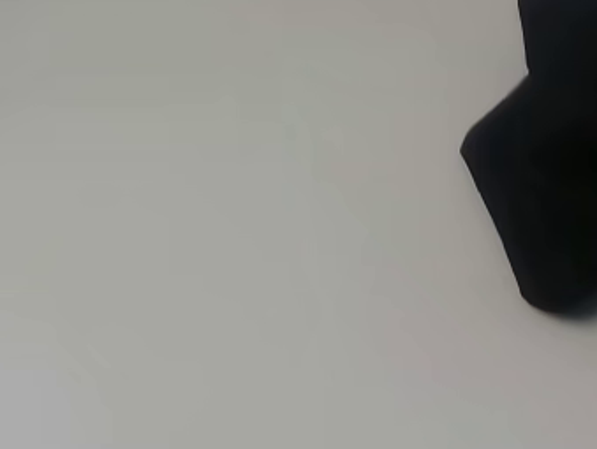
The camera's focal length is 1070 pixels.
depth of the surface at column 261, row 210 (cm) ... 51.4
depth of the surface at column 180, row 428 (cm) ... 44.1
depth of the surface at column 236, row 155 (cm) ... 53.6
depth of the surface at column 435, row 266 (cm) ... 48.9
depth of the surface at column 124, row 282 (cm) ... 48.9
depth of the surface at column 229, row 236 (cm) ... 50.4
